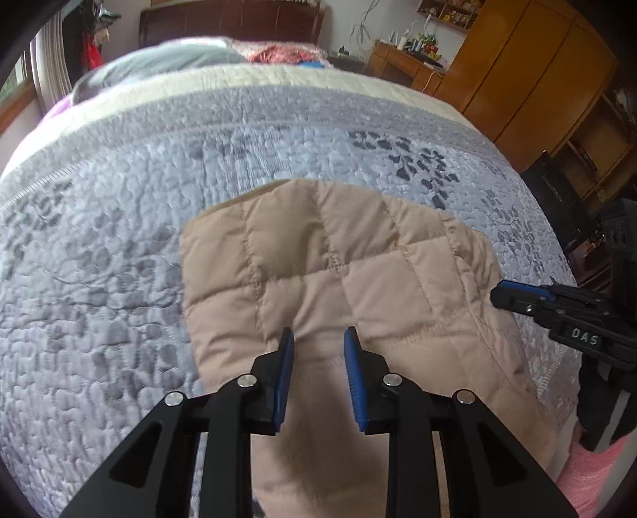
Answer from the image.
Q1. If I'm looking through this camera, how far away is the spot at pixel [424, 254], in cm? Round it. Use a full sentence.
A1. The spot at pixel [424, 254] sits 15 centimeters from the camera.

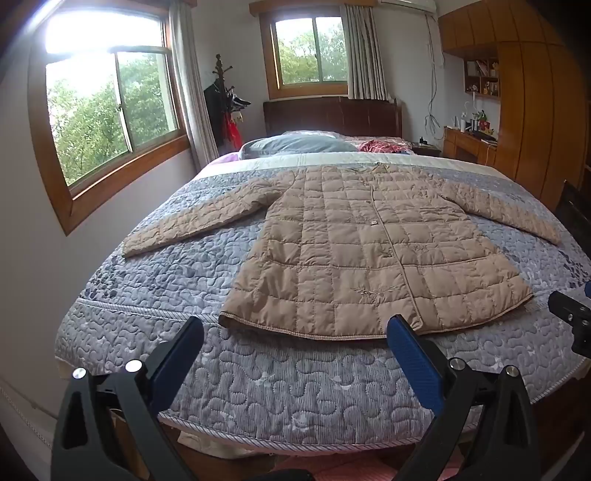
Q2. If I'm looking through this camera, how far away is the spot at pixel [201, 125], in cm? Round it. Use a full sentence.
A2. The spot at pixel [201, 125] sits 177 centimeters from the camera.

